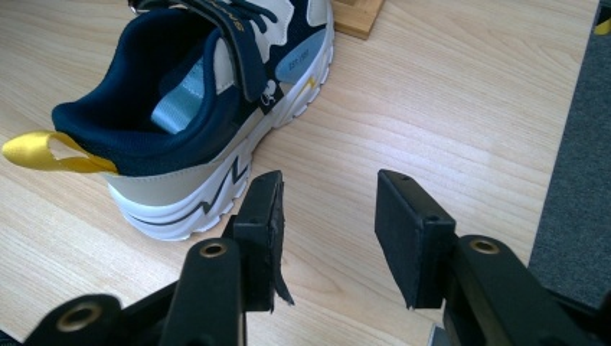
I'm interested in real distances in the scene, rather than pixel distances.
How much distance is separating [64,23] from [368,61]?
0.276m

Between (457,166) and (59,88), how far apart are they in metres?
0.325

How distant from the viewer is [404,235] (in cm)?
8.1

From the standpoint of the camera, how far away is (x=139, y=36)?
16.5cm

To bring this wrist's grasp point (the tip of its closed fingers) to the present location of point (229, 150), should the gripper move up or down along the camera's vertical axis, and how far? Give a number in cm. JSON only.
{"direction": "up", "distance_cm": 2.0}

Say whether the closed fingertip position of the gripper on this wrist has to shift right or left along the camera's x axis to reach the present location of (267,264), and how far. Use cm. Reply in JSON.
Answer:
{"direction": "left", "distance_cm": 1.8}

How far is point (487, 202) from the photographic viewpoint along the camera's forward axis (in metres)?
0.213

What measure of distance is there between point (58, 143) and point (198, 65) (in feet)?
0.305

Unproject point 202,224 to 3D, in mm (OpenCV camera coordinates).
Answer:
(-68, 34, 207)

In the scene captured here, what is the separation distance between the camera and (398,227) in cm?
8.5

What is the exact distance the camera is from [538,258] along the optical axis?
80.4 cm

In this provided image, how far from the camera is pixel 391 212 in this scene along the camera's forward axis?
3.57 inches

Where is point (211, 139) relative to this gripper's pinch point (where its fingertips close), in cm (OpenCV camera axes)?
(-5.8, -2.4, 5.2)

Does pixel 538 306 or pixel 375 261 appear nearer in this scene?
pixel 538 306

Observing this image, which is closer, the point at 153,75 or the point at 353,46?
the point at 153,75

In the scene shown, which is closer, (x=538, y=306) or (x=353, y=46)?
(x=538, y=306)

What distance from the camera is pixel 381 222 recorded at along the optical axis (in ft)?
0.339

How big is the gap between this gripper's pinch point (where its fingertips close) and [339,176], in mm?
114

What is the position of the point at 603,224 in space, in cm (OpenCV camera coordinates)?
(77.1, 13.3, 80.6)

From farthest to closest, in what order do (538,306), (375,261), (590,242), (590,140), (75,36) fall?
(590,140), (590,242), (75,36), (375,261), (538,306)

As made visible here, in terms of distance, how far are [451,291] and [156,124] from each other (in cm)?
16.6

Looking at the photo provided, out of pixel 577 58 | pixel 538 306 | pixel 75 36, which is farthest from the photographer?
pixel 75 36

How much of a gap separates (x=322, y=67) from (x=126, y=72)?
13.0cm

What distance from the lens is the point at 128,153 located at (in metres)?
0.135

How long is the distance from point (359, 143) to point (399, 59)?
0.080 m

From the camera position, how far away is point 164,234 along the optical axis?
200 millimetres

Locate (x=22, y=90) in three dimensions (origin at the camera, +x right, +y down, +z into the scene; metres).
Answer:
(-0.239, -0.070, 0.264)
